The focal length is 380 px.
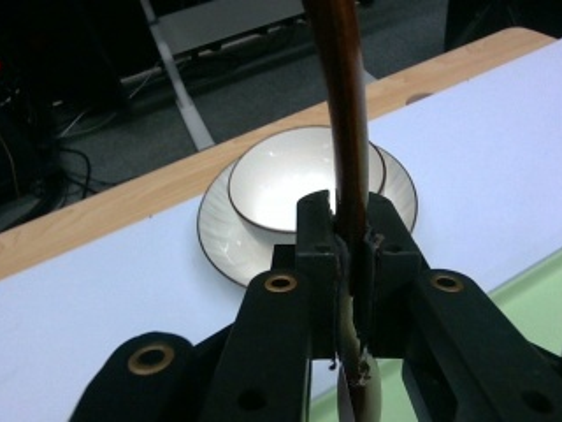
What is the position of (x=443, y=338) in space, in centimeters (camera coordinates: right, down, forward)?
(2.6, 2.1, 6.0)

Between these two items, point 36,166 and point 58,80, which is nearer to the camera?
point 36,166

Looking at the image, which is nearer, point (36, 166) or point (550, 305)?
point (550, 305)

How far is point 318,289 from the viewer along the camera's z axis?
0.261 ft

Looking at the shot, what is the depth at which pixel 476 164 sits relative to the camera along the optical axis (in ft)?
1.160

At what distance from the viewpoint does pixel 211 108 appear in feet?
5.753

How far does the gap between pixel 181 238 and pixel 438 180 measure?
243mm

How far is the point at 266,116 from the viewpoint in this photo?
1634 millimetres

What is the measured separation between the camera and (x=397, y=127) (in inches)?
16.15

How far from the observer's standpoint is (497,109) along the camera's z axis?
1.326 ft

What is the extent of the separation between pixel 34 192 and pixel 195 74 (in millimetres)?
956

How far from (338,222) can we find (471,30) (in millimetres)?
1563

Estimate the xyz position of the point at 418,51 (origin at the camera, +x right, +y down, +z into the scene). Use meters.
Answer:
(0.673, -0.775, 1.811)

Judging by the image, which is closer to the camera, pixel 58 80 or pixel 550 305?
pixel 550 305

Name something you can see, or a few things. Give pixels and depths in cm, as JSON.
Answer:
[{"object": "thin brown handle", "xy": [343, 113], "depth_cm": 7.0}]

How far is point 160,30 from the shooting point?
148.1 centimetres

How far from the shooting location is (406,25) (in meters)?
2.026

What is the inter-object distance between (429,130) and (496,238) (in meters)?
0.150
